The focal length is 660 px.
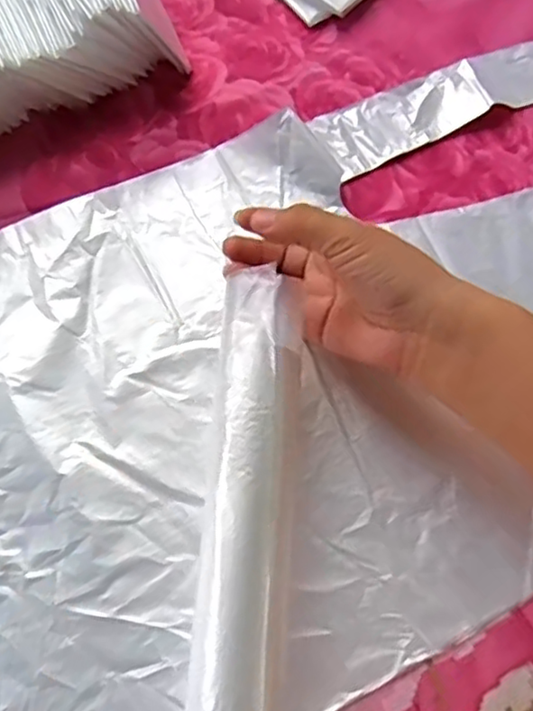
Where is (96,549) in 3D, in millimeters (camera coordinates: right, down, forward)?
(-83, 95, 329)

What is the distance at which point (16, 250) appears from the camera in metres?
0.385

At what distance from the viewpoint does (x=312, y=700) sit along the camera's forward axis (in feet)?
1.018

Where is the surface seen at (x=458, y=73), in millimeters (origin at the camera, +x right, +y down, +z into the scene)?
(128, -188, 428)

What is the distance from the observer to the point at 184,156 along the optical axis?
0.408 metres

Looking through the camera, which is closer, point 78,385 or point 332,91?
point 78,385

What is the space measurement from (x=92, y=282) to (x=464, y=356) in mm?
211

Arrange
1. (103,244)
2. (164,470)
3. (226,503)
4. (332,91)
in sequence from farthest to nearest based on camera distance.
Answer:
(332,91) > (103,244) > (164,470) > (226,503)

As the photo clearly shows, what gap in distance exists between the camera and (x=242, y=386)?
305 millimetres

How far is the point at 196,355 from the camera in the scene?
14.39 inches

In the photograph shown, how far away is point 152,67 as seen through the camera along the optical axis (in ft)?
1.422

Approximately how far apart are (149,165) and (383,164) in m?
0.147

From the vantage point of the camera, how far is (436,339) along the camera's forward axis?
0.988 feet

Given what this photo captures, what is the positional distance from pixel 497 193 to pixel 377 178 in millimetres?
75

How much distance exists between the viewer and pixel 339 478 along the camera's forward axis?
0.346m

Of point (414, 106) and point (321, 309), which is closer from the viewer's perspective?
point (321, 309)

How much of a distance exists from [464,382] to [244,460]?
107 millimetres

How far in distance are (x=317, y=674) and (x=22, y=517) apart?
0.533ft

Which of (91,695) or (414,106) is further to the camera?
(414,106)

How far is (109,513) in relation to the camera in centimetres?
33.5

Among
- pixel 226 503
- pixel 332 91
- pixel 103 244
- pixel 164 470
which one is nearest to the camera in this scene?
pixel 226 503

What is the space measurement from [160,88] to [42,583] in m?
0.306

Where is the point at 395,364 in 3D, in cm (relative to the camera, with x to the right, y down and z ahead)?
(6.2, 0.4, 31.6)
